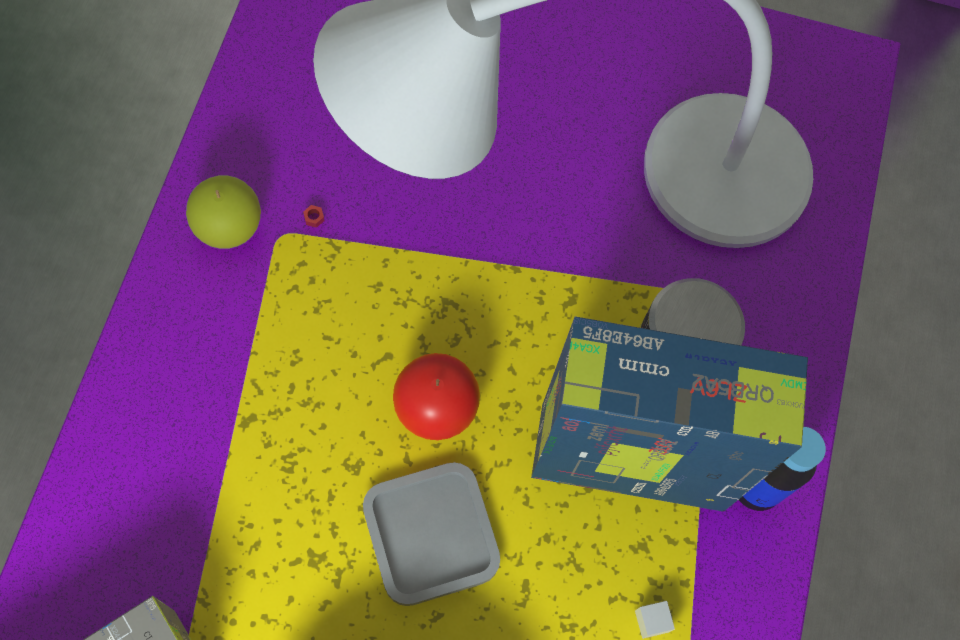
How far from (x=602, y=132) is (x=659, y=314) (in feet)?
0.812

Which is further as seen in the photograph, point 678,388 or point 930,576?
point 930,576

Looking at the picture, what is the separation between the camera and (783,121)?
1078 millimetres

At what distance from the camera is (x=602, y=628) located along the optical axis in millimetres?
925

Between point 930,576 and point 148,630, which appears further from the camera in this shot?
point 930,576

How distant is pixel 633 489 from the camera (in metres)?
0.944

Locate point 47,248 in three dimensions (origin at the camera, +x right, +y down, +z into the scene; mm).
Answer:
(-670, -111, 1845)

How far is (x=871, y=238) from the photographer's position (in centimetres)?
193.3

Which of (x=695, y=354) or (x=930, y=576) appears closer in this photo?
(x=695, y=354)

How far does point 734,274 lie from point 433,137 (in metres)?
0.369

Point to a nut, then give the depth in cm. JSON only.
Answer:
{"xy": [316, 221], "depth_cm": 102.7}

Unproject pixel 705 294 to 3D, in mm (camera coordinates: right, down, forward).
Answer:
(172, -19, 910)

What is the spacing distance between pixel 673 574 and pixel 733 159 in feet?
1.182

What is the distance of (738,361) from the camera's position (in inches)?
31.08

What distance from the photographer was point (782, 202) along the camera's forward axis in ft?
3.439

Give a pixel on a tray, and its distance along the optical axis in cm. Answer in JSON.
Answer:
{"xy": [431, 534], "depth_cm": 94.0}

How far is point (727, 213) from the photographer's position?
1041mm

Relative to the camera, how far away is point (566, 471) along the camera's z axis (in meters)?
0.926

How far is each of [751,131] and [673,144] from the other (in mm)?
90
